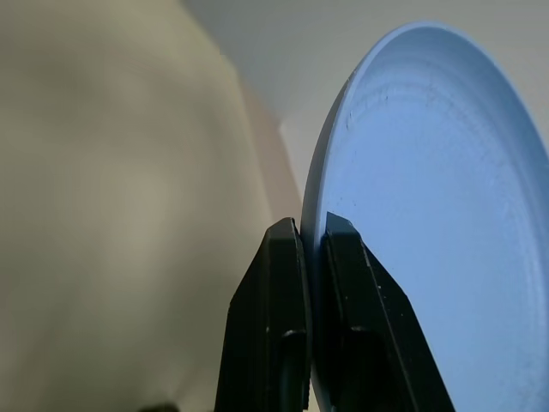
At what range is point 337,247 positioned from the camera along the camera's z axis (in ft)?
0.24

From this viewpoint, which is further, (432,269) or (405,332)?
(432,269)

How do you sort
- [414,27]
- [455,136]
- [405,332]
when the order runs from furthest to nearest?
[455,136]
[414,27]
[405,332]

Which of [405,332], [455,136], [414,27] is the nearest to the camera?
[405,332]

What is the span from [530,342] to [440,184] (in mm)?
98

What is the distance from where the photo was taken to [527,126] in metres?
0.18

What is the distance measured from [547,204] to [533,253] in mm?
29

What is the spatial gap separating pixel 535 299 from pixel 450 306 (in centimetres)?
7.3

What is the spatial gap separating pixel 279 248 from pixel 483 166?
15.7cm

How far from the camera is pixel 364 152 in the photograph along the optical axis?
0.13 metres

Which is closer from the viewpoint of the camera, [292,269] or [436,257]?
[292,269]

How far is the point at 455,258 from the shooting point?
0.16 metres

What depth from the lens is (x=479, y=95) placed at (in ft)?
0.56

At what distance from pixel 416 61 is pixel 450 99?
36 mm

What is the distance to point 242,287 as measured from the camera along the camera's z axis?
70 millimetres

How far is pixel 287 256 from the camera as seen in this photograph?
7.2 cm

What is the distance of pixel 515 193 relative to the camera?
0.622ft

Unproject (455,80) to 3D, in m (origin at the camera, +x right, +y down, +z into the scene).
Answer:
(0.088, -0.061, 0.160)

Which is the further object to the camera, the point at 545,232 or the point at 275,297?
the point at 545,232

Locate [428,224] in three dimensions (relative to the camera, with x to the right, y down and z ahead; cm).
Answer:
(7.0, 0.8, 15.0)

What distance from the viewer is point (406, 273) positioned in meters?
0.14

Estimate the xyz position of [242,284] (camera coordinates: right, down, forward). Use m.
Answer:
(-0.006, 0.016, 0.070)

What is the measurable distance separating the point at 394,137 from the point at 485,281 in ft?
0.30
